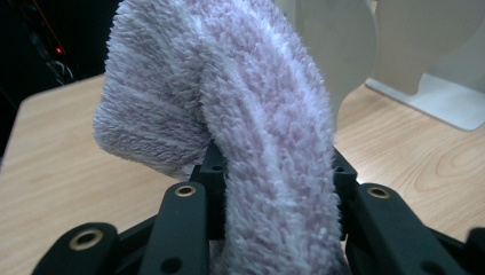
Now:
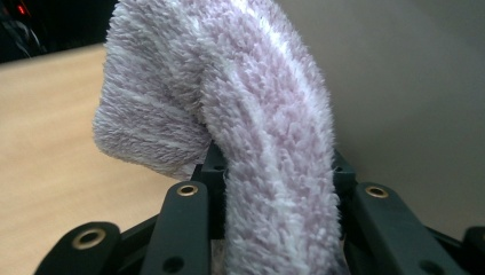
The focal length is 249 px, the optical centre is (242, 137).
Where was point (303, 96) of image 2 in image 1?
moved
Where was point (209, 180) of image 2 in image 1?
on the gripper
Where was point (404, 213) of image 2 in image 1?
on the gripper
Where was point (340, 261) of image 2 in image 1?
on the gripper
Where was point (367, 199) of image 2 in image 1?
on the gripper
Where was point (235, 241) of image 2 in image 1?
moved
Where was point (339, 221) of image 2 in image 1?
on the gripper
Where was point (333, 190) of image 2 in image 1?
on the gripper
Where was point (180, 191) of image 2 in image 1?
on the gripper
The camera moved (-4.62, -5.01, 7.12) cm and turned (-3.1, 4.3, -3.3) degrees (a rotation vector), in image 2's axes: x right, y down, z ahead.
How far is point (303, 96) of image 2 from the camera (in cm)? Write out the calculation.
Same point in image 1: it moved, so can't triangulate
Depth by eye: about 7.9 cm
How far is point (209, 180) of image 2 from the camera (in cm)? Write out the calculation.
Same point in image 1: it moves with the camera, so can't triangulate
Depth by eye: about 7.9 cm
